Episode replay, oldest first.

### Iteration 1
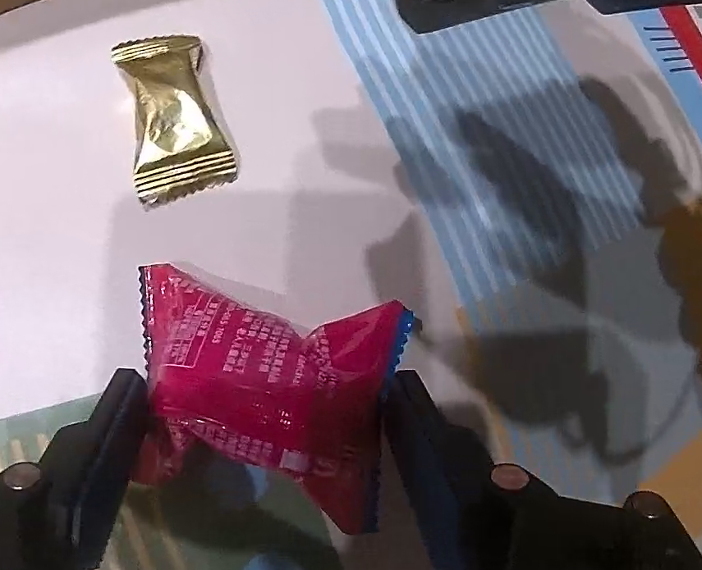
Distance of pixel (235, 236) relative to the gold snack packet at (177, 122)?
0.038 meters.
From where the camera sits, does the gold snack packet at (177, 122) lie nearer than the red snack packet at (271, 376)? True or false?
False.
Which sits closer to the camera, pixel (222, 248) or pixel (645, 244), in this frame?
Pixel (222, 248).

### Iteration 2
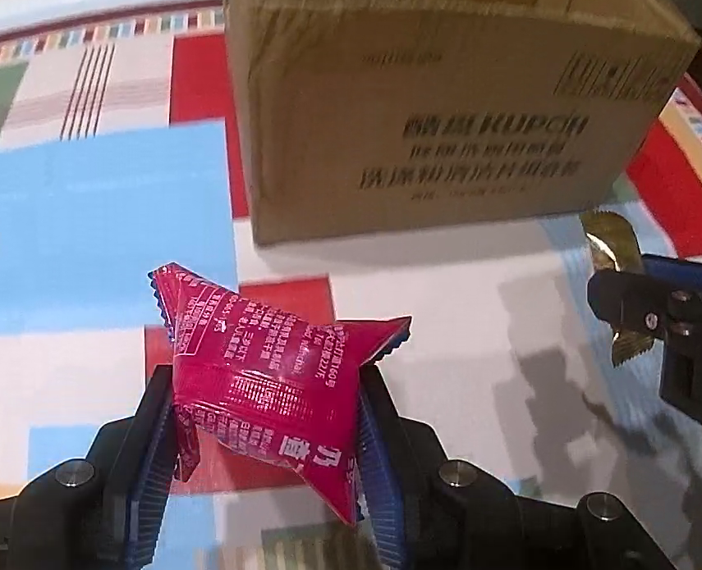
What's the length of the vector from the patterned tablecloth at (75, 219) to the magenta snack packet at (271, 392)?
0.229 meters.
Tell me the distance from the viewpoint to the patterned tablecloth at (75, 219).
0.265 meters.
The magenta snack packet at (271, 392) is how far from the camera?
0.099 meters.
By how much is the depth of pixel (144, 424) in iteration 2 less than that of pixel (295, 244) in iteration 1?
0.054 meters.
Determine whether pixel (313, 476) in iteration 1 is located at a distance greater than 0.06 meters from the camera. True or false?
True.
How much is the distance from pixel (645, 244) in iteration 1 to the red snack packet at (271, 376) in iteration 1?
0.151 meters.
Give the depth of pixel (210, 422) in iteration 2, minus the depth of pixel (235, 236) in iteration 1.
-0.040 meters.
